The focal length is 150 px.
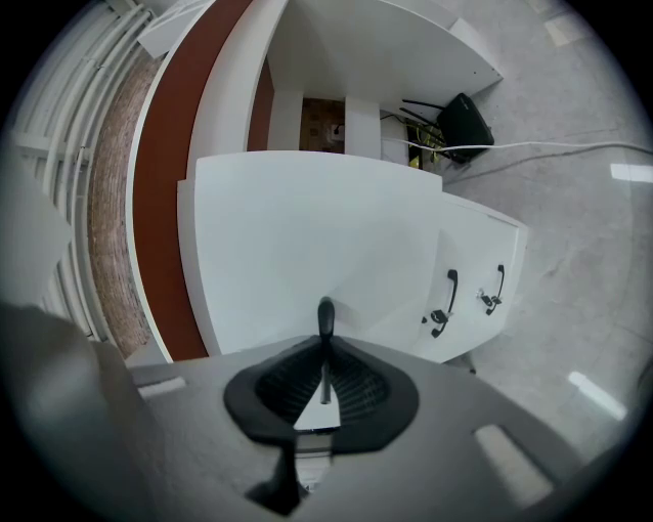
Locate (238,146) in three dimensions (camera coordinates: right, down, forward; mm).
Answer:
(-101, -131, 140)

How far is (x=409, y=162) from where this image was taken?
65.9 centimetres

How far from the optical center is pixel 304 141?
633 mm

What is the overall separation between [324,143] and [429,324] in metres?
0.818

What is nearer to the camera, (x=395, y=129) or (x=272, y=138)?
(x=272, y=138)

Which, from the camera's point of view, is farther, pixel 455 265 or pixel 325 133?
pixel 325 133

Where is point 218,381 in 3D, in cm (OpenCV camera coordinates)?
(-4.2, 4.7, 4.4)

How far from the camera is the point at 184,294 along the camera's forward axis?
0.152 metres

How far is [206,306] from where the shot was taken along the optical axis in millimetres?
166

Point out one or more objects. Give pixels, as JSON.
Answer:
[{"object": "black box", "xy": [465, 122]}]

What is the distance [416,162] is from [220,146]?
0.854 meters

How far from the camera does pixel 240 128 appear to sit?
13.5cm

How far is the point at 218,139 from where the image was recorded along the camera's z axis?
13.4 cm

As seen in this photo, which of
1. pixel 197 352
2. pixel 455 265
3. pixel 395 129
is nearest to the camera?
pixel 197 352

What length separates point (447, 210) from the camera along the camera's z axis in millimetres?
175

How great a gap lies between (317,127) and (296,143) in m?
0.233

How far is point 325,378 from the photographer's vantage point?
0.331ft

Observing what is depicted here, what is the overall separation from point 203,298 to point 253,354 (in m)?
0.148
